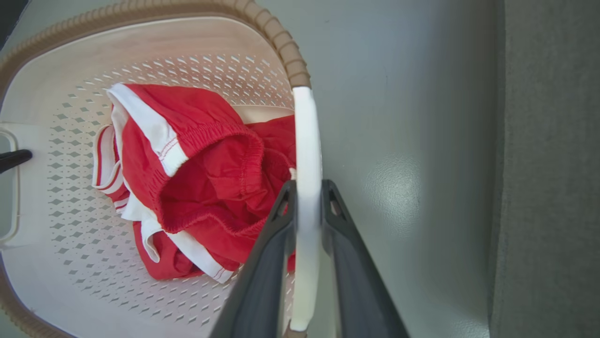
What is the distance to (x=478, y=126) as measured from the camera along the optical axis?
224 millimetres

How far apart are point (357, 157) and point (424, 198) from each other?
3.19 inches

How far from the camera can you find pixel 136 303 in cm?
18.7

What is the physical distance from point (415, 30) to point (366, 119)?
10.2 centimetres

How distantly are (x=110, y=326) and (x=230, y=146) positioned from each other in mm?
164

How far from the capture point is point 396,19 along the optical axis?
237 mm

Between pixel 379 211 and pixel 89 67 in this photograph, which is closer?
pixel 89 67

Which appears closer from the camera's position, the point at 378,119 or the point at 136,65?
the point at 136,65

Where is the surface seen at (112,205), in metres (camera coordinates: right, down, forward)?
(-0.218, 0.046, 0.264)

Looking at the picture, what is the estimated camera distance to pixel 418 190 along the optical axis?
240 millimetres

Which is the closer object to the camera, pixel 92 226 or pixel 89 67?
pixel 89 67

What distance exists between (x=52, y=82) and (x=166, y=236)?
0.162 meters

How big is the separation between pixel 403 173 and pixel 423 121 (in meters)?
0.057

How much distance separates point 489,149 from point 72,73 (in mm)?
378

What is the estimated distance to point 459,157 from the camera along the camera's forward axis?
0.753 feet

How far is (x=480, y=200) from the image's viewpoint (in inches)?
8.87

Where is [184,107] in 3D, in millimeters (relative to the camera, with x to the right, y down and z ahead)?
(-88, -45, 177)

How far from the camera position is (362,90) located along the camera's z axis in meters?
0.251

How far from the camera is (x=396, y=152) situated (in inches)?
9.63

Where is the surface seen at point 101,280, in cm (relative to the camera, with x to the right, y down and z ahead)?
(-18.7, 10.8, 21.0)

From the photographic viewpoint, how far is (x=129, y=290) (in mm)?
203
